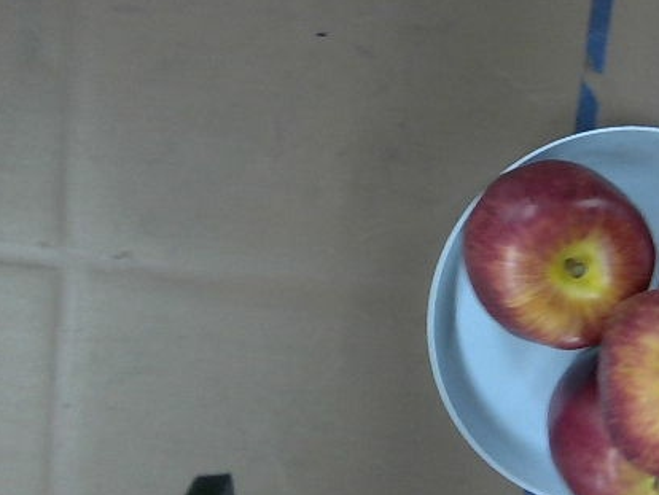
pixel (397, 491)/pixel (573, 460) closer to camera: Pixel (573, 460)
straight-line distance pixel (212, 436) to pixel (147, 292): 78 mm
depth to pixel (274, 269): 354 mm
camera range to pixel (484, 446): 344 mm
